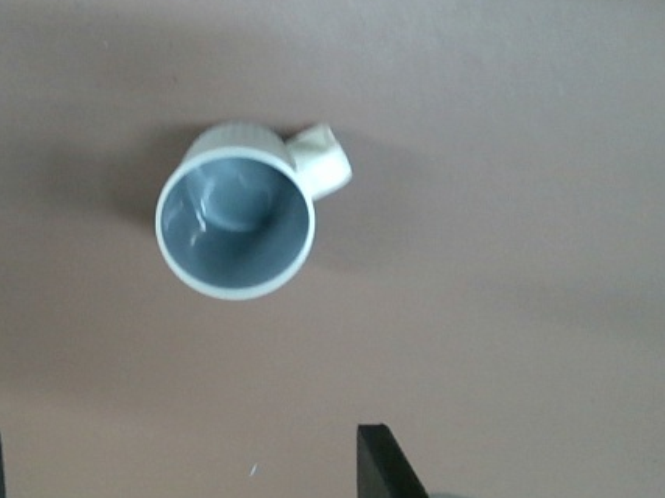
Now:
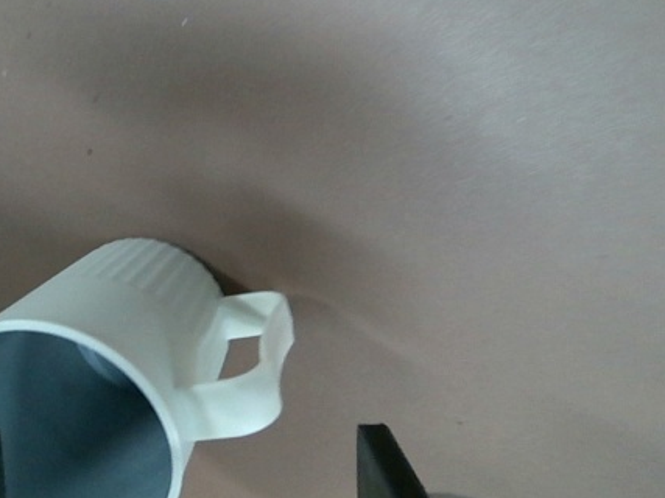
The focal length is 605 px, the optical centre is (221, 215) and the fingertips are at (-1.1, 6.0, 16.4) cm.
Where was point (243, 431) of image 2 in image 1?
[335, 185]
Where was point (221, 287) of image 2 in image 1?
[282, 136]
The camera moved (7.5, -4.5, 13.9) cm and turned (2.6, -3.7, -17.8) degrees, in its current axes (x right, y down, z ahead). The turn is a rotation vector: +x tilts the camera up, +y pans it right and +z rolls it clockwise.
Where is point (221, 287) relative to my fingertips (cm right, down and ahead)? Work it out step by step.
In image 1: (282, 136)
Lens distortion: small
Corrected for the turn = (282, 136) rotated by (-2.6, 3.7, 17.8) degrees = (338, 191)
Parallax in x = 338 - 221 = 117 px
Pixels from centre = 338 - 221 = 117 px
Depth = (focal length * move right - pixels from centre * move ahead) / parallax = (605 * 7.5 - 117 * 13.9) / 117 = (4537.5 - 1626.3) / 117 = 2911.2 / 117 = 24.9 cm
Right of the camera = (x - centre x) * depth / focal length = (221 - 221) * 24.9 / 605 = 0.0 cm
Down from the camera = (y - centre y) * depth / focal length = (287 - 215) * 24.9 / 605 = 3.0 cm
From the fingertips = (right, down, depth) - fingertips = (0.0, 3.0, 24.9) - (-1.1, 6.0, 16.4) = (1.1, -3.0, 8.5) cm
Between the fingers? no
